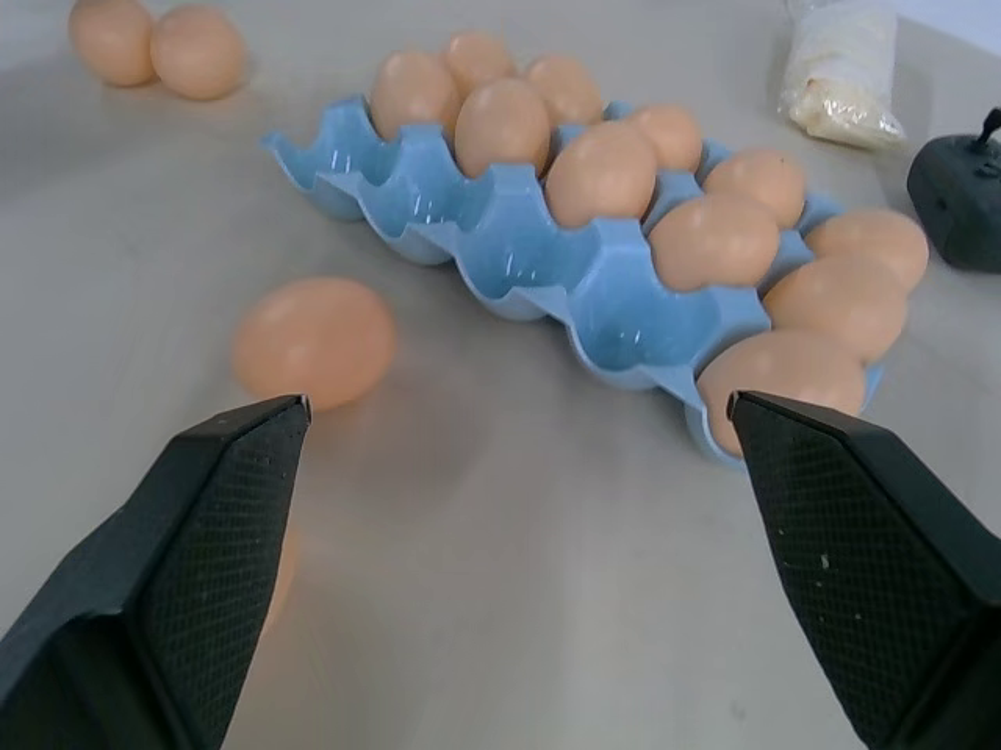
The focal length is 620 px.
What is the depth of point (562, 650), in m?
0.15
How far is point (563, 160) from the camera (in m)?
0.24
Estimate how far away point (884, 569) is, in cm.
6.5
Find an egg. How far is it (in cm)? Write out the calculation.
Pixel: (318, 339)
Opposite edges: (241, 324), (392, 358)
Apparent span = sqrt((392 - 241)^2 + (358 - 324)^2) = 155 px
Physical span: about 4.5 cm
Depth = focal length * physical span / apparent span = 620 * 4.5 / 155 = 18.0 cm
